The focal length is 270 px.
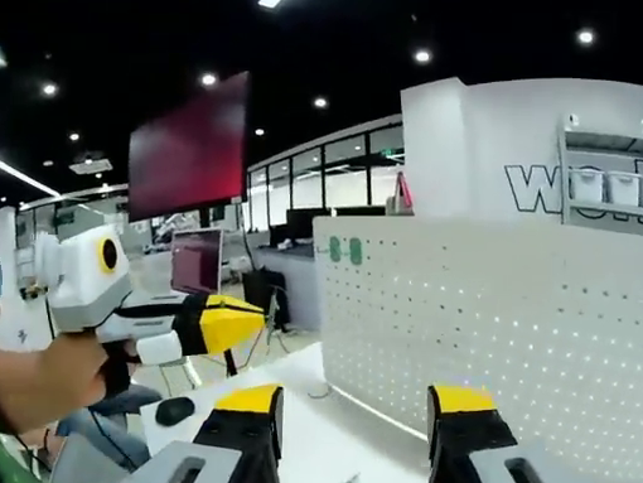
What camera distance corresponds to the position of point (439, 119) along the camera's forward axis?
2326mm

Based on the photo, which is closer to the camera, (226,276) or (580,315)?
(580,315)

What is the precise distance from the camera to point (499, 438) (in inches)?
1.94

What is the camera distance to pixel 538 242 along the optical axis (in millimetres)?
210

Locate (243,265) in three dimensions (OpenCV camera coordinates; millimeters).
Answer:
(-1467, 430, 4869)

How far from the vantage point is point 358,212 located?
385.8 cm

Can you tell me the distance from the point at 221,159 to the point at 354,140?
12.998 feet

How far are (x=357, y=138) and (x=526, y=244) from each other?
4305 millimetres

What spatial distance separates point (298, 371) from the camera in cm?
60.7

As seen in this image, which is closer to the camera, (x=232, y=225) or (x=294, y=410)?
(x=294, y=410)

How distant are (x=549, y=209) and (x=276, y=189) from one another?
16.275ft

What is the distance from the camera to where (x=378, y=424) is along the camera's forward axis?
1.305 feet

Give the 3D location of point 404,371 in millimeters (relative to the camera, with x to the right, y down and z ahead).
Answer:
(127, 205, 370)

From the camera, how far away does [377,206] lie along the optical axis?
3585 millimetres

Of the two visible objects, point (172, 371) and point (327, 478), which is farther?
point (172, 371)

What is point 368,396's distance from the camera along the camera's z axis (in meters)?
0.441

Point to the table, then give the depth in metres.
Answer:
[325, 457], 0.330 metres

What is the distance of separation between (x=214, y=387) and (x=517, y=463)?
2.139 feet
